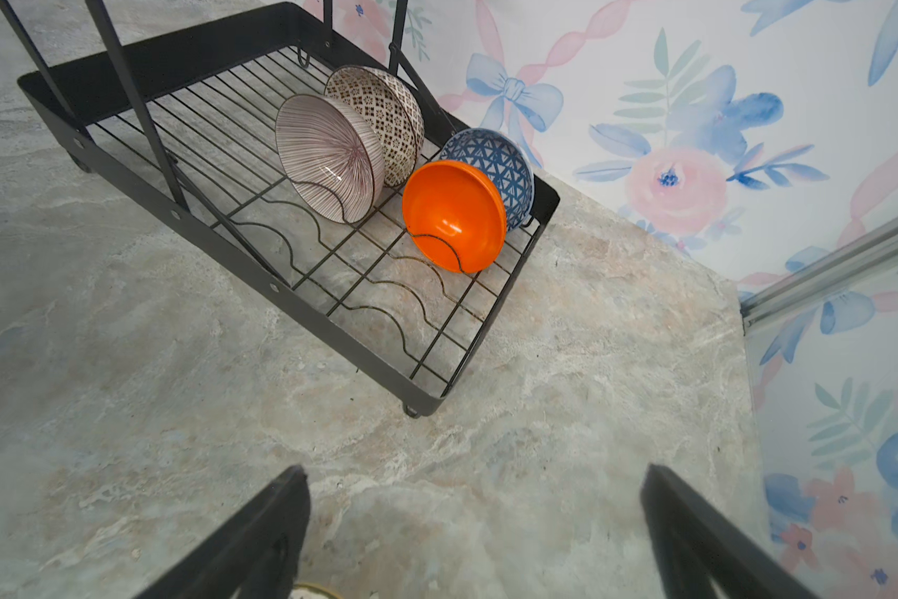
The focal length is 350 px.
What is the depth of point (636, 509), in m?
0.34
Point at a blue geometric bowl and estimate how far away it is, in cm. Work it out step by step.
Position in the image: (478, 146)
Edge pixels: (459, 132), (531, 207)
Size in the image = sqrt((531 - 459)^2 + (207 - 132)^2) = 104 px
True size: about 10.5 cm
Depth = focal length * true size / size in the image = 350 * 10.5 / 104 = 35.3 cm
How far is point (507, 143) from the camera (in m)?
0.36
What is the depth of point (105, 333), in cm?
27.2
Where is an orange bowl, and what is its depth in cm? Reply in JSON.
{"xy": [453, 207], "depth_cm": 36.9}
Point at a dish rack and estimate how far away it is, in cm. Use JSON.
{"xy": [152, 144], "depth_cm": 22.6}
